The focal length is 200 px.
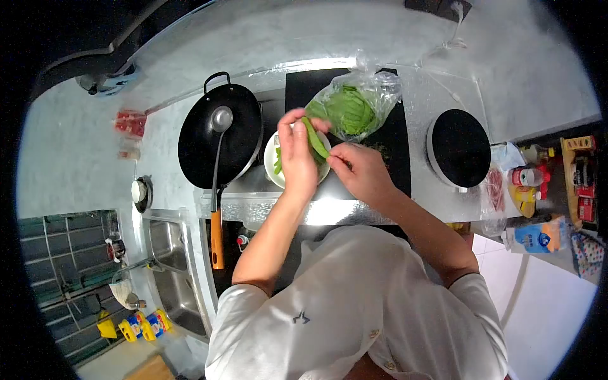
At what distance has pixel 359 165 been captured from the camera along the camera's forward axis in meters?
0.286

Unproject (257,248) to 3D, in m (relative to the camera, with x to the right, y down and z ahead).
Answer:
(-0.100, 0.098, 0.332)

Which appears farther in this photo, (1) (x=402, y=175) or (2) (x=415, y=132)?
(2) (x=415, y=132)

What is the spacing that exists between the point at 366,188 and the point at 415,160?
1.320 feet

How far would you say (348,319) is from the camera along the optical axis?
7.63 inches

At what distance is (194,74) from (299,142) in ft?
2.189

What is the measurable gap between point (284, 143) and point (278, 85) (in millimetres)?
483

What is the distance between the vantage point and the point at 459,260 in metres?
0.261

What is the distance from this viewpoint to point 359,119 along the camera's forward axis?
478 millimetres

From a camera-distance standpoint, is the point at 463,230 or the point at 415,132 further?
the point at 463,230

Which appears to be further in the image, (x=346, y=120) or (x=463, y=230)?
(x=463, y=230)

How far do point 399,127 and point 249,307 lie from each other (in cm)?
54.7

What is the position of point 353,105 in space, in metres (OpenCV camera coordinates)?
(0.106, -0.234, 0.471)

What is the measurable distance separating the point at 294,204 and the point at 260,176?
37.6 cm

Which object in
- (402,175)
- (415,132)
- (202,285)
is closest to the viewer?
(402,175)

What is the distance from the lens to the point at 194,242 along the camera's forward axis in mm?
707

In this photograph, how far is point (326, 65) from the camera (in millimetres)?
591

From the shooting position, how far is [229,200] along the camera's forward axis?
68.1 centimetres

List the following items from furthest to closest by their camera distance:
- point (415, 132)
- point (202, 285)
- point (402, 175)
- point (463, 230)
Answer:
point (463, 230)
point (202, 285)
point (415, 132)
point (402, 175)

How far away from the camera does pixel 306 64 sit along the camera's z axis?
59.2cm

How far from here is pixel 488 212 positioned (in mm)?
506

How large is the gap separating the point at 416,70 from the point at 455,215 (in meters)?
0.548

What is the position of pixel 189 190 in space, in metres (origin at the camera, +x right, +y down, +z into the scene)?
(-0.518, -0.017, 0.695)
